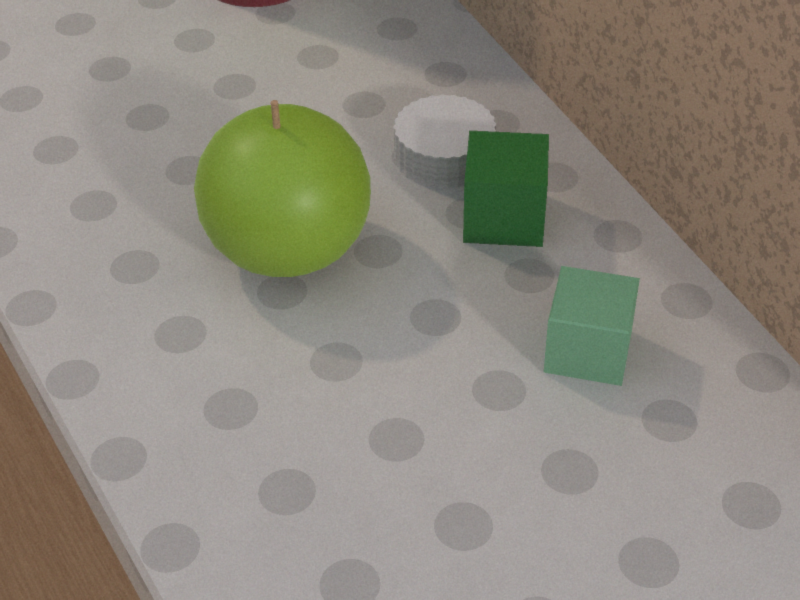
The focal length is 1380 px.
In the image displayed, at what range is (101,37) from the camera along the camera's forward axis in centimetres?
60.2

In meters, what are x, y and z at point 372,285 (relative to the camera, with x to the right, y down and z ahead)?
(-0.010, -0.005, 0.490)

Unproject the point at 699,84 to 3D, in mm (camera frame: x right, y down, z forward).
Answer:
(100, -72, 461)

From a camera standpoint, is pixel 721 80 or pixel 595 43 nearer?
pixel 721 80

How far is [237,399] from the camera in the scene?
1.488 ft

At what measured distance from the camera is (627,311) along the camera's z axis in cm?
44.3

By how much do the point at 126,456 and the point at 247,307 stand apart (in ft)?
0.242

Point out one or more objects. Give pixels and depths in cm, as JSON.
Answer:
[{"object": "block", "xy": [590, 325], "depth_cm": 43.9}, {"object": "cube", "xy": [505, 188], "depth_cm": 48.5}]

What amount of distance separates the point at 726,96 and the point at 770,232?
0.047 metres

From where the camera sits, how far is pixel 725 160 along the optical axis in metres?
0.461

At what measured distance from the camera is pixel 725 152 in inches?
18.11

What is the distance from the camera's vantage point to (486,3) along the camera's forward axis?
1.942 ft

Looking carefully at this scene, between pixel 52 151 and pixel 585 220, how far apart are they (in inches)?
8.32

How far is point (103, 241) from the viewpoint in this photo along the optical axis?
1.669ft

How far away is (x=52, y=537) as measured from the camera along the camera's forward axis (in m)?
1.254

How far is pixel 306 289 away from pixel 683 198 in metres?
0.139

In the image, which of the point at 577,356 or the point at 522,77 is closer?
the point at 577,356

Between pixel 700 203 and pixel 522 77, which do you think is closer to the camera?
pixel 700 203
